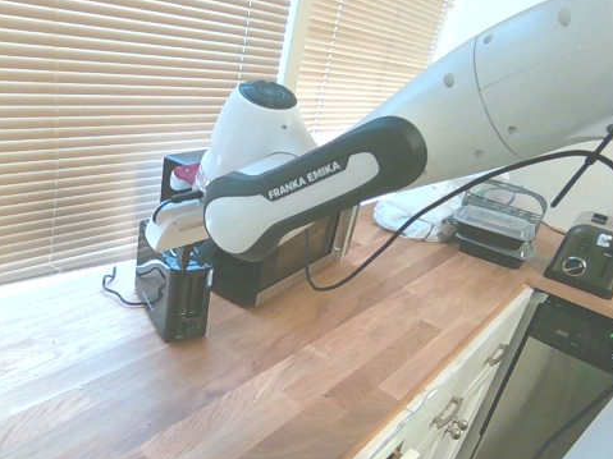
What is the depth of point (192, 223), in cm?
69.7
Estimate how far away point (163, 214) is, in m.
0.662
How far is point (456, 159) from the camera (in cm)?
41.4
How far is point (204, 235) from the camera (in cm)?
73.8
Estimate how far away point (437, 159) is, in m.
0.415
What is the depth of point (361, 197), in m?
0.444
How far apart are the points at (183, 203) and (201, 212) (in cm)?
2.8
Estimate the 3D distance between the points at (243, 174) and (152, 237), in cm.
20.3
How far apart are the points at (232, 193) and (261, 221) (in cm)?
4.3
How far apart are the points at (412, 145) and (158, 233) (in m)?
0.371
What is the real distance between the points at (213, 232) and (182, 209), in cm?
13.7
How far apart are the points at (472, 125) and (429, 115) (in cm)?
3.3
